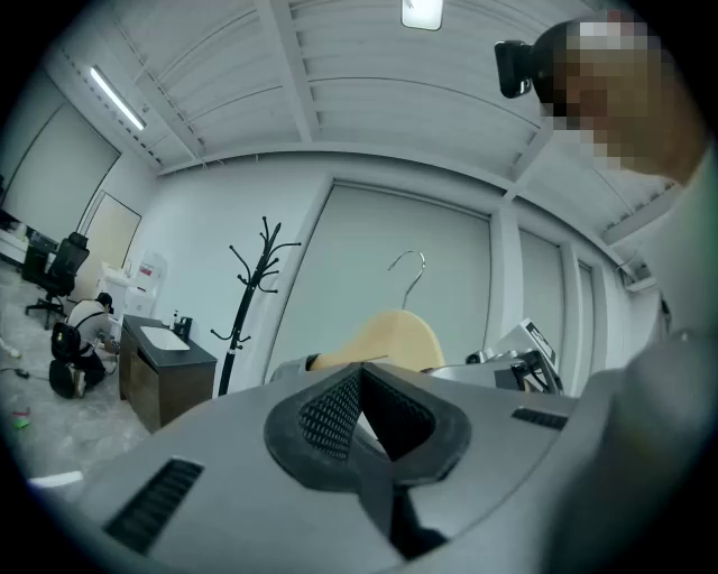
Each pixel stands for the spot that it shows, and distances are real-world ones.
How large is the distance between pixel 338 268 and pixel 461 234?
108.0 centimetres

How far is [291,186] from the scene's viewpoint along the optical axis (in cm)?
132.7

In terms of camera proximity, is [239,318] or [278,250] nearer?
[239,318]

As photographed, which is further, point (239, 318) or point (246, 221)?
point (246, 221)

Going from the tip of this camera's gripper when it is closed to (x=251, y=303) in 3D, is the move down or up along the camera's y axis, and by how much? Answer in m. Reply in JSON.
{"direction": "down", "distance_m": 0.076}

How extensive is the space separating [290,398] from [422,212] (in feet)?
5.175

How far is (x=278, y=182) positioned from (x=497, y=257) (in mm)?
2024

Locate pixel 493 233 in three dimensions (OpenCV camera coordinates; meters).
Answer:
(1.172, -0.451, 1.238)

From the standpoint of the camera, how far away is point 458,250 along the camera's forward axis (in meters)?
1.264

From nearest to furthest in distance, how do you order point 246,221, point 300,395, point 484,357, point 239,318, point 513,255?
point 300,395, point 484,357, point 239,318, point 513,255, point 246,221

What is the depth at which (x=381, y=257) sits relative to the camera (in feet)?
4.221

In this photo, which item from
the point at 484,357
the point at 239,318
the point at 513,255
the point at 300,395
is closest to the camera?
the point at 300,395

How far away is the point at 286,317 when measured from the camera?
1.207 m

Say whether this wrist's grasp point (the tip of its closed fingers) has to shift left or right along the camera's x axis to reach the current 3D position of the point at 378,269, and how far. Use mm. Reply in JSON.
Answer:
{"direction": "right", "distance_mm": 132}

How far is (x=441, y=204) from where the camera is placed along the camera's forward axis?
53.24 inches

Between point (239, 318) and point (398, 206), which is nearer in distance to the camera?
point (239, 318)

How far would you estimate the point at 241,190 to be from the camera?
139.1 cm

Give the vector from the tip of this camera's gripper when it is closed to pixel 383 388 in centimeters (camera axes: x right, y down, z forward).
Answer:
(0.4, 0.2, -2.8)

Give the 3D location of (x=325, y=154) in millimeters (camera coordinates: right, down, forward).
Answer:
(-334, -1279, 1399)

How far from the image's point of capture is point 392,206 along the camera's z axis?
4.575 ft

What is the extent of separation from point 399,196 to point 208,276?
182.4 centimetres

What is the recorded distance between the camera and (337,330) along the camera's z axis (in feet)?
3.834

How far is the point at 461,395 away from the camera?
6.1 cm

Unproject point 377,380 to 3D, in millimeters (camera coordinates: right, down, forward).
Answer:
(10, 53, 86)

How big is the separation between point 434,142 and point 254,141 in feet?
6.076

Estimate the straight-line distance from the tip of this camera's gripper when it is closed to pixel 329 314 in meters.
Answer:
1.125

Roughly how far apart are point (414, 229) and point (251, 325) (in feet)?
4.693
